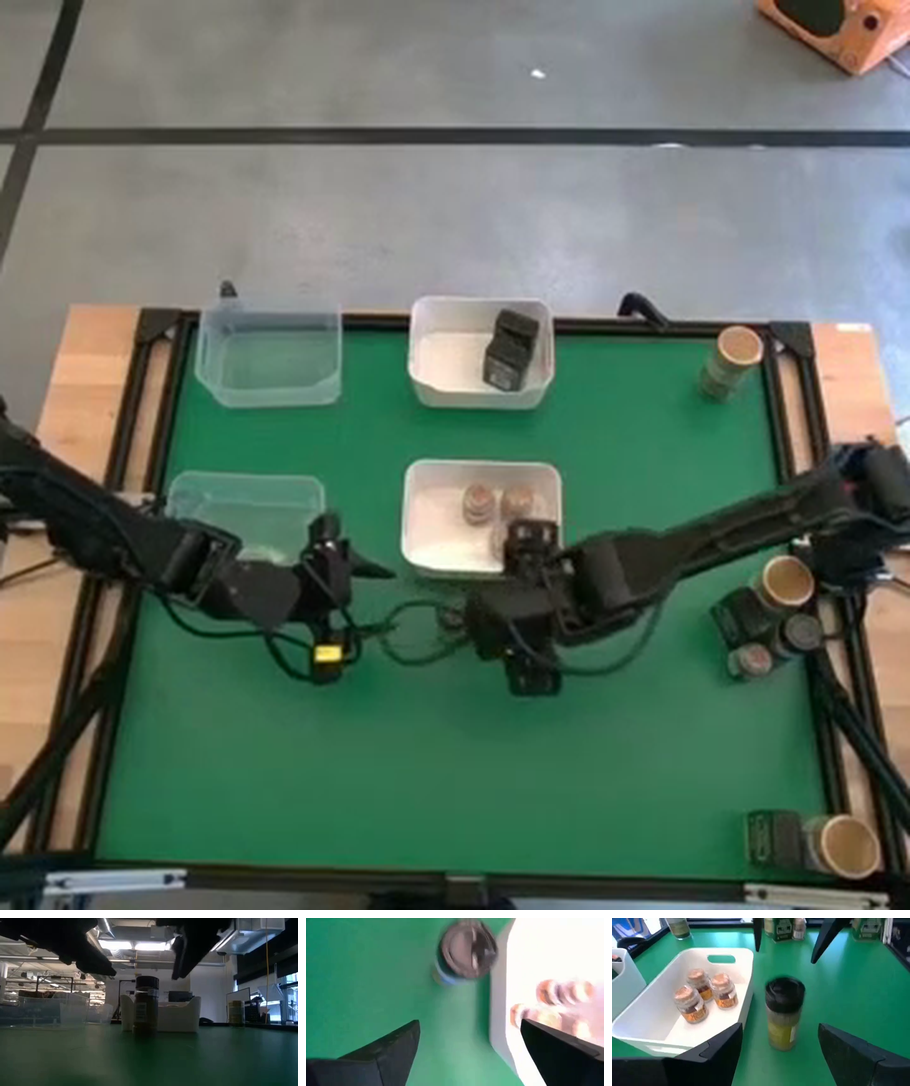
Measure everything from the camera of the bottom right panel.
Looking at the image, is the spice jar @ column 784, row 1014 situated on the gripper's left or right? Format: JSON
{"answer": "right"}
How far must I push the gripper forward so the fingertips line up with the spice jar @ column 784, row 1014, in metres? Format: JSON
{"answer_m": 0.050}
